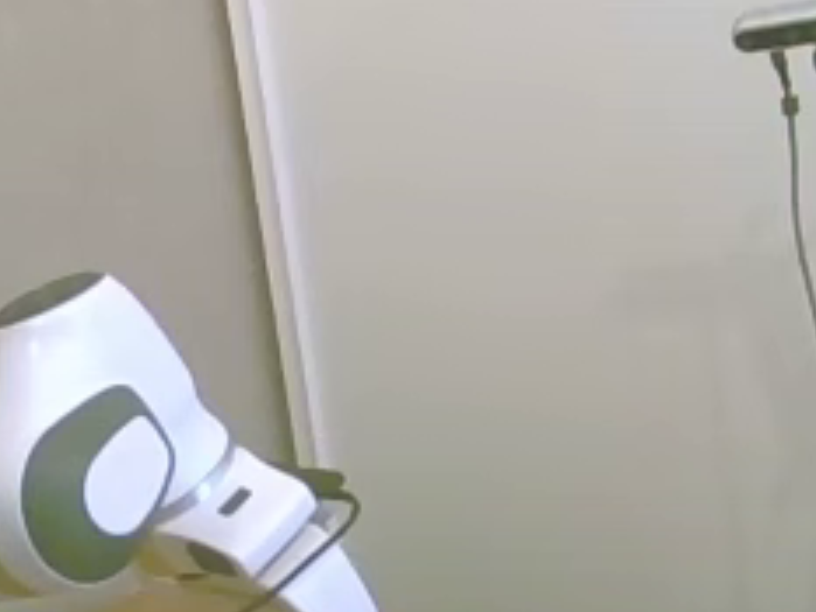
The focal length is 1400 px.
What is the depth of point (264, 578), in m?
0.78
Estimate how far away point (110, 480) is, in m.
0.71
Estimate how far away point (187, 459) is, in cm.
78.7
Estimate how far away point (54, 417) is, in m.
0.71
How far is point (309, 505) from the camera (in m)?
0.79
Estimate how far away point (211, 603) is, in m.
0.88
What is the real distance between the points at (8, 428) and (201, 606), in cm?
22.9
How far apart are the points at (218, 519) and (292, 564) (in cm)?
4.9
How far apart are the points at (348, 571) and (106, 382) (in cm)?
17.5
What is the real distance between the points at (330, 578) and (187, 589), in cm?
13.7
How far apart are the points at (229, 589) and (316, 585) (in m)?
0.09
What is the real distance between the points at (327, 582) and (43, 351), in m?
0.20
